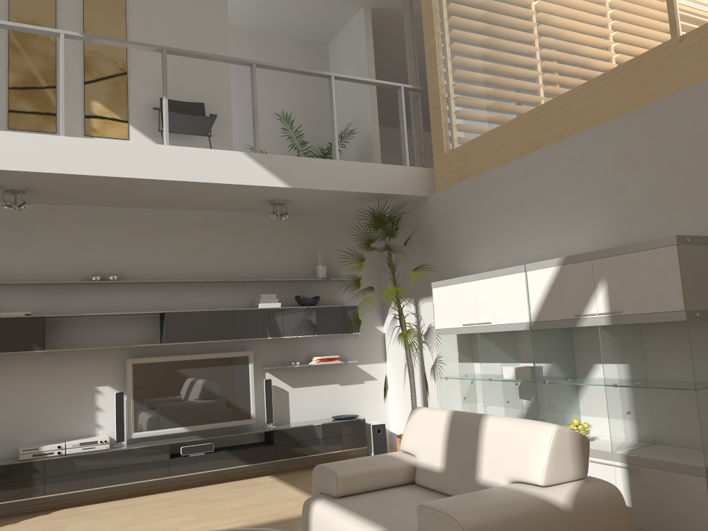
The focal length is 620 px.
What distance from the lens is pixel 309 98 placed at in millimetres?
8335

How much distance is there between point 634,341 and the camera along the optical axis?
13.2 ft

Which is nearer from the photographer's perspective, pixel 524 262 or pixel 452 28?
pixel 524 262

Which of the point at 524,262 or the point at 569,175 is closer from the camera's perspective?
the point at 569,175

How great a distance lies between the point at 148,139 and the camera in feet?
20.3

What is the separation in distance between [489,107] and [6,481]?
5.20 meters

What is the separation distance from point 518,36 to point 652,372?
118 inches

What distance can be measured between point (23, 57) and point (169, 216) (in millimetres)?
1951

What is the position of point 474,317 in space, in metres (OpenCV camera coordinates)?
(0.98, 0.42, 5.01)

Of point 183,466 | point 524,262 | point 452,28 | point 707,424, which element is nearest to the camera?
point 707,424

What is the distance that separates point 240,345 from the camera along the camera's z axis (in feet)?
20.8

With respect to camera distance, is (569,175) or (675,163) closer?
(675,163)

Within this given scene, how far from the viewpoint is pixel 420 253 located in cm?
643

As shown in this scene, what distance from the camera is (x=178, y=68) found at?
21.1 feet

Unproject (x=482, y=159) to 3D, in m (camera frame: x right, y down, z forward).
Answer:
(1.19, -0.98, 5.69)

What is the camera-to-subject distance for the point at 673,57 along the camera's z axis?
399 centimetres

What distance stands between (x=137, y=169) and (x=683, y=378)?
426cm

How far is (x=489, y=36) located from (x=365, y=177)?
171 cm

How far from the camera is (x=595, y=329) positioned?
14.5ft

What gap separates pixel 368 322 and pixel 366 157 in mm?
2070

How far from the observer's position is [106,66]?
20.0 ft

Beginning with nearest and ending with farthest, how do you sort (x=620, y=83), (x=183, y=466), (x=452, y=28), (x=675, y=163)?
1. (x=675, y=163)
2. (x=620, y=83)
3. (x=183, y=466)
4. (x=452, y=28)

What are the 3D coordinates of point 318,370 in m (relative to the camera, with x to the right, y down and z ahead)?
(-0.38, 1.14, 6.69)
